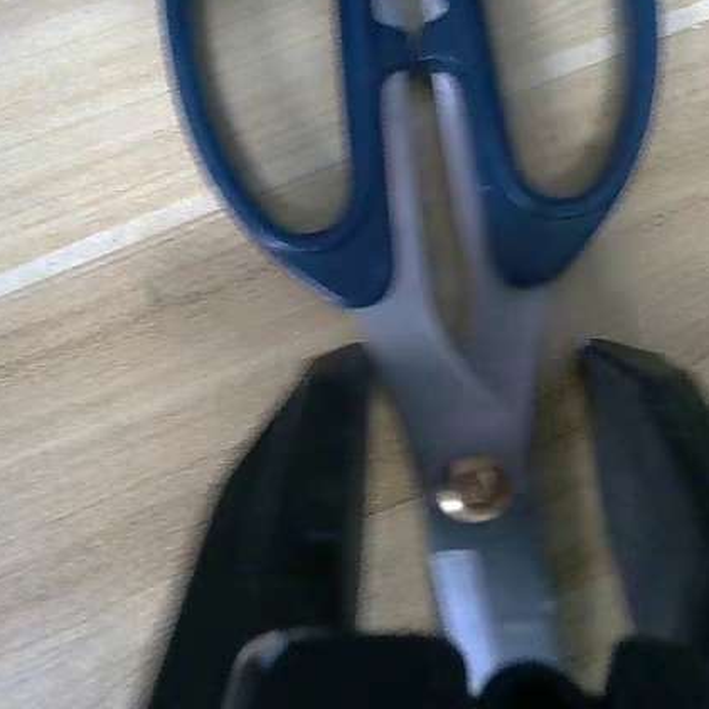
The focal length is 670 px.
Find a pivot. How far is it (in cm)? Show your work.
Position in the image: (470, 490)
Edge pixels: (437, 490), (509, 490)
Size in pixels = 509 - 437 = 72 px
Real size ≈ 1.1 cm
Distance = focal length * real size / size in pixels = 670 * 1.1 / 72 = 10.2 cm
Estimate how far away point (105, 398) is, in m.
0.110
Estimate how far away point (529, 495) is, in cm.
10.1
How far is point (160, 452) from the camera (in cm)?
10.8
